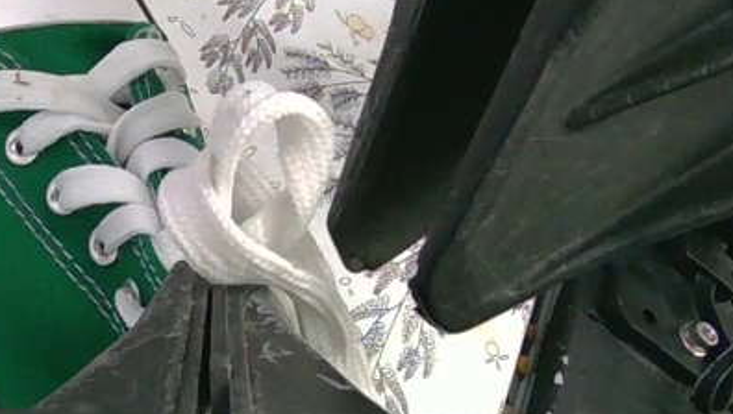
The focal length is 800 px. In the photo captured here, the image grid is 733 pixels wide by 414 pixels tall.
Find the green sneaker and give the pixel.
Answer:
(17, 211)

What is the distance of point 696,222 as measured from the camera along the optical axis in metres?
0.129

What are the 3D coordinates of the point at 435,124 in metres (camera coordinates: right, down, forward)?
(0.012, -0.015, 0.146)

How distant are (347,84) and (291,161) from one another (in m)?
0.190

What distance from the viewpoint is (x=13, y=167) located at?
184mm

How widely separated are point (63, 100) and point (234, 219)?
0.073 metres

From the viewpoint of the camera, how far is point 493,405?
0.915 feet

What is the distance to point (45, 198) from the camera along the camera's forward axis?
18.2 cm

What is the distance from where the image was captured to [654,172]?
129 millimetres

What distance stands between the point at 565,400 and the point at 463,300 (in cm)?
19.0

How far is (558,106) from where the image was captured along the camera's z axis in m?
0.115

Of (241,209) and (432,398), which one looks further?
(432,398)

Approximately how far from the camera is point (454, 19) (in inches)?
5.54

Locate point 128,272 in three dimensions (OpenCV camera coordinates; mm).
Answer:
(-53, 15, 171)

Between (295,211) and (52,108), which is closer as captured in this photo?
(295,211)

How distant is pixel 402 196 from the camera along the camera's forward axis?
14.7 centimetres

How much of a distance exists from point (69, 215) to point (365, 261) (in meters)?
0.077

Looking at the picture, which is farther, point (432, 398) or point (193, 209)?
point (432, 398)
